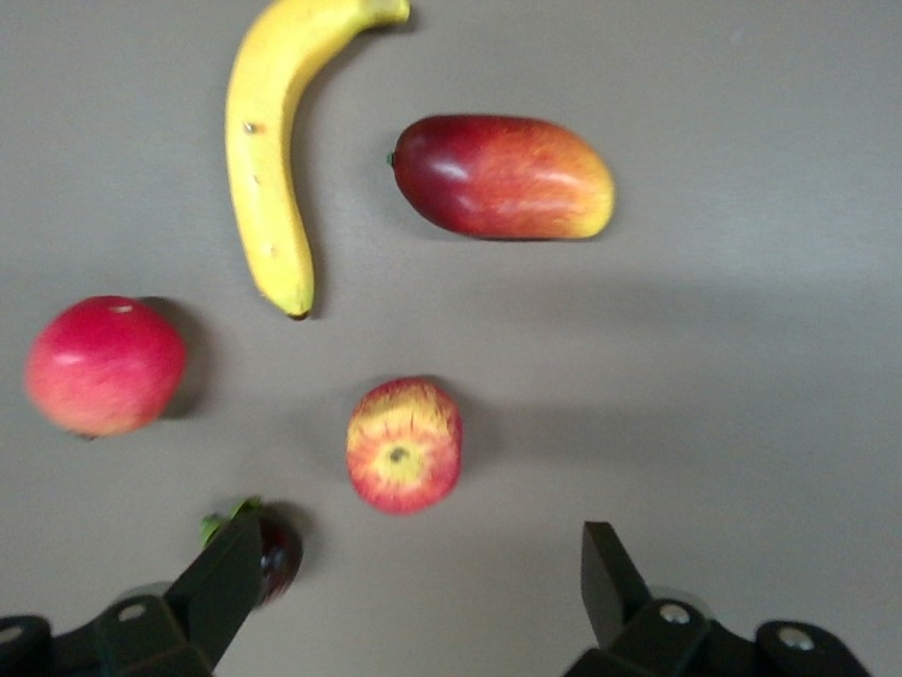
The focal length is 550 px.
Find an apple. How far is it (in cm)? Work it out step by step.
Location: (405, 444)
Edge pixels: (403, 380), (403, 514)
Span in the image = 514 - 380 = 134 px
Actual span ≈ 7.5 cm
Distance = focal length · actual span / span in the image = 550 · 7.5 / 134 = 30.8 cm
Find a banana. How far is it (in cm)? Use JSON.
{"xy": [268, 154], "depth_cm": 29.8}
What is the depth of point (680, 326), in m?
0.339
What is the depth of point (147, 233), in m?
0.339
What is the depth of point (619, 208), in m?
0.329
